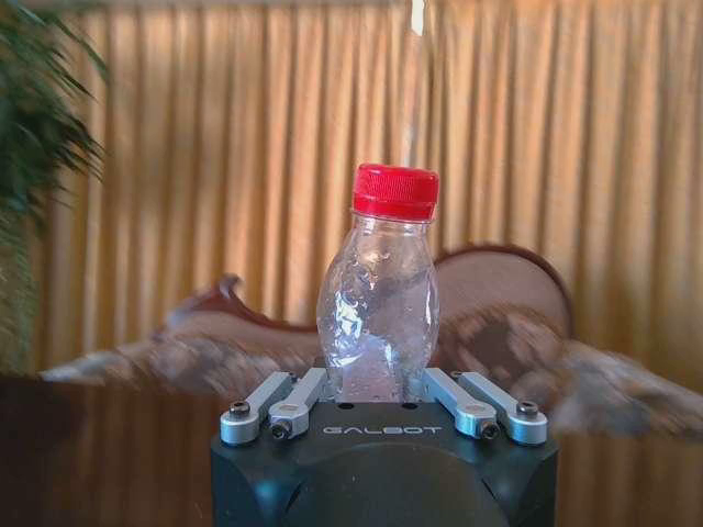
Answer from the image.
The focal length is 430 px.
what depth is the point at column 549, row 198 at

7.2 feet.

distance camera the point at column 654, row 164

6.9 feet.

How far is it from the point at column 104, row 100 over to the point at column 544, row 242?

8.4 feet.

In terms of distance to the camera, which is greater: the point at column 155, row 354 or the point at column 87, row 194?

The point at column 87, row 194.

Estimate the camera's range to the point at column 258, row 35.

7.7 feet.

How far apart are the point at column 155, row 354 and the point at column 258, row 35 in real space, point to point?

5.8 feet.

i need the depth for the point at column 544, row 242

7.2 feet.

